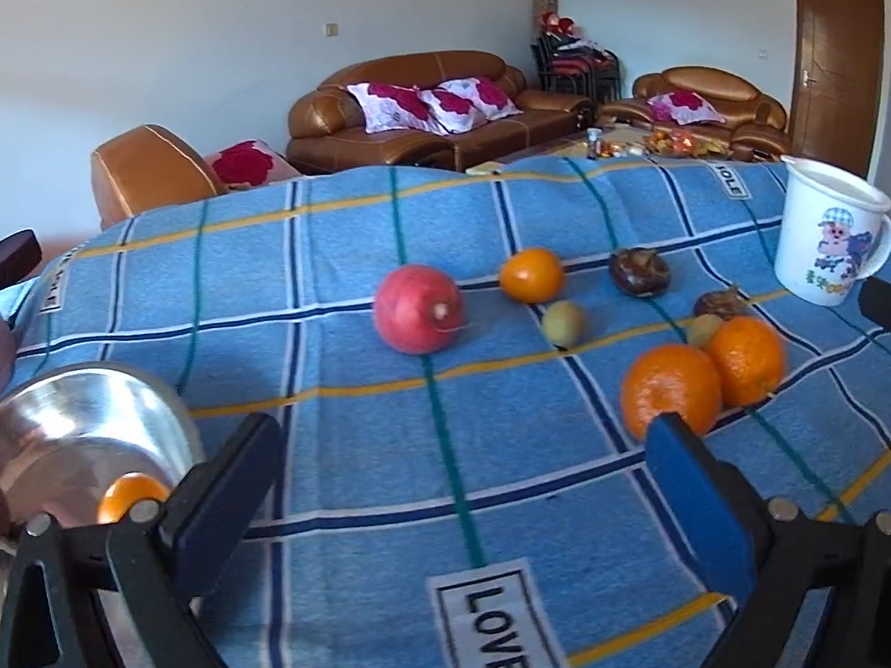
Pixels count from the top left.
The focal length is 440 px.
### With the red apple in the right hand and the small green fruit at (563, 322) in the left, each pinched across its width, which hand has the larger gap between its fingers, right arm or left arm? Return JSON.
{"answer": "right arm"}

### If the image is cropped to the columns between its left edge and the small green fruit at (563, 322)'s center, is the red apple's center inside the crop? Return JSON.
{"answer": "yes"}

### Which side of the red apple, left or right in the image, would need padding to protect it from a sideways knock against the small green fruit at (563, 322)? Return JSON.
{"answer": "right"}

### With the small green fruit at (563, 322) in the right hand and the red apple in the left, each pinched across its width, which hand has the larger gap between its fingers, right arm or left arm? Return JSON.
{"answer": "left arm"}

